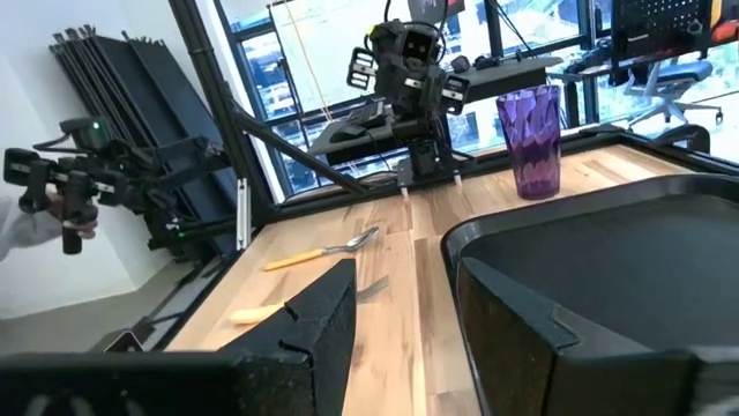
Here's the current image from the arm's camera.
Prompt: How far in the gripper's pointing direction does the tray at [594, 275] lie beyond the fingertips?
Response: approx. 9.2 inches

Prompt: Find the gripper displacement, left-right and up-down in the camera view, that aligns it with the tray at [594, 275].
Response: right by 8.2 inches, then down by 5.5 inches

